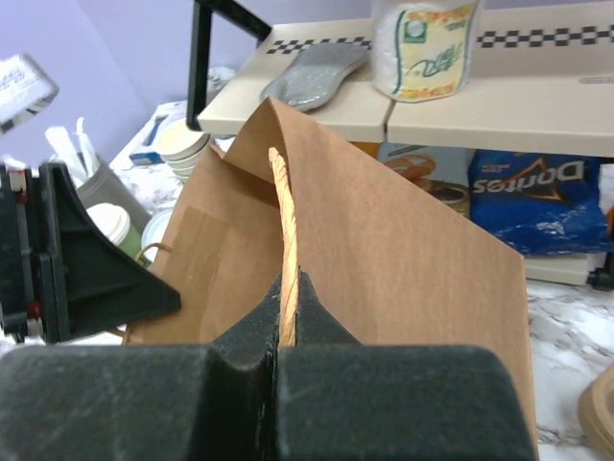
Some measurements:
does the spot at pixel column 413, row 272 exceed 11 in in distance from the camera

No.

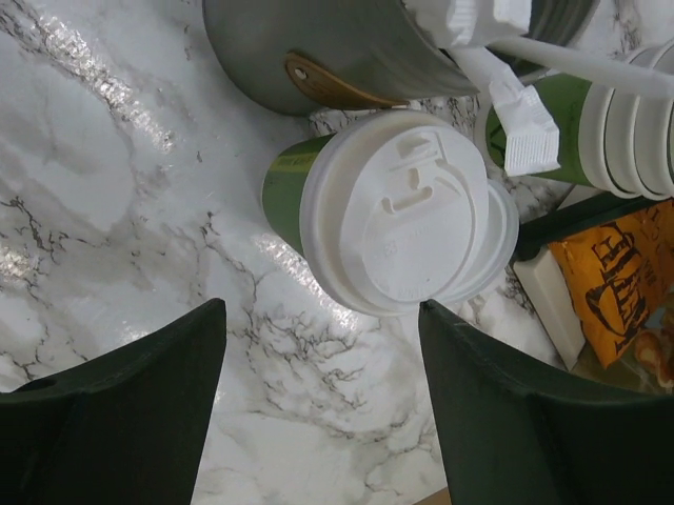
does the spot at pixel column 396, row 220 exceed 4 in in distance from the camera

Yes.

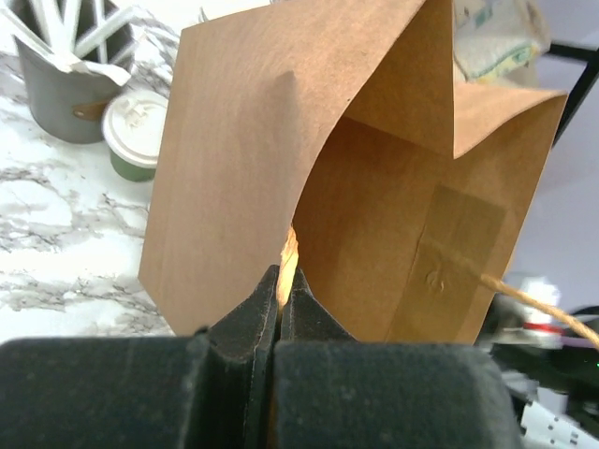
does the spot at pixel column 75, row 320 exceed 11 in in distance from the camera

Yes.

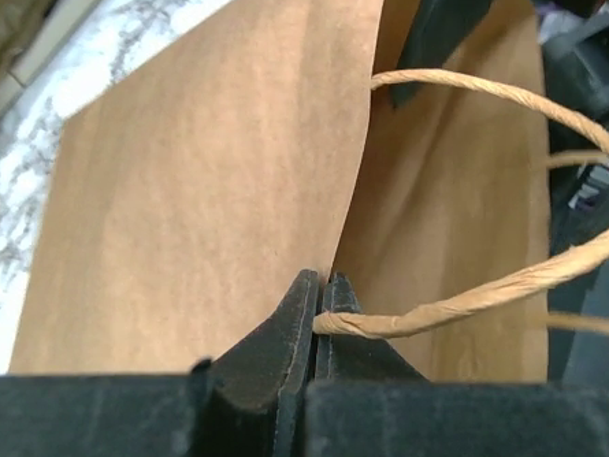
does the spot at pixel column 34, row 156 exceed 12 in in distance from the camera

Yes.

